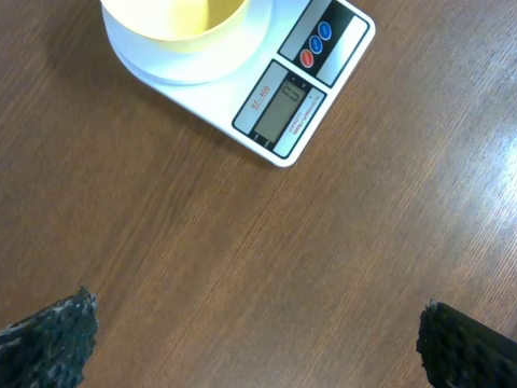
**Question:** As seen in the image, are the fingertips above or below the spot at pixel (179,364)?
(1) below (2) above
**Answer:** 2

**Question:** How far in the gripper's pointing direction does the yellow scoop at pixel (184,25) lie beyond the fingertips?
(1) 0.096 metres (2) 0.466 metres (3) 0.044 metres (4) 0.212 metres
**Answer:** 4

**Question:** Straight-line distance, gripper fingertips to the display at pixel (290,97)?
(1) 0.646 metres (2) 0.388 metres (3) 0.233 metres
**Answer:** 3

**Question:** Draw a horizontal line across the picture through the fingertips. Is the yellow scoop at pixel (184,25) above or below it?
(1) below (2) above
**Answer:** 2

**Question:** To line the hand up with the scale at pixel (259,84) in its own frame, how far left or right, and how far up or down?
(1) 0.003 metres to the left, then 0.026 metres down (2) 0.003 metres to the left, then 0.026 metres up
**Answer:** 2

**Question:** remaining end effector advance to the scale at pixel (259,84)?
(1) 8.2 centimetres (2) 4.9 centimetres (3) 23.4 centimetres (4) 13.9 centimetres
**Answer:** 3

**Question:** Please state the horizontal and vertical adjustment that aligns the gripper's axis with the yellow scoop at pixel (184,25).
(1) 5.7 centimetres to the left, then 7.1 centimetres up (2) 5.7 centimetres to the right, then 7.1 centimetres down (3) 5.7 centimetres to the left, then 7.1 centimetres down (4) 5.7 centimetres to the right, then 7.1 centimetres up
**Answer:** 1

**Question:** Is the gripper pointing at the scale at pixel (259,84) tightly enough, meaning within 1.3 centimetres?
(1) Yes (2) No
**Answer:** 2

